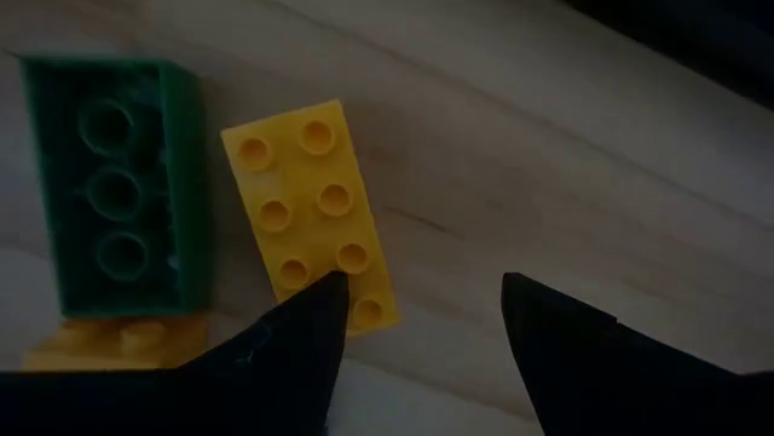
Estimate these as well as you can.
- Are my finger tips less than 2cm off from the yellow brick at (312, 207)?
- No
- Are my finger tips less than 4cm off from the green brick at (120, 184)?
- No
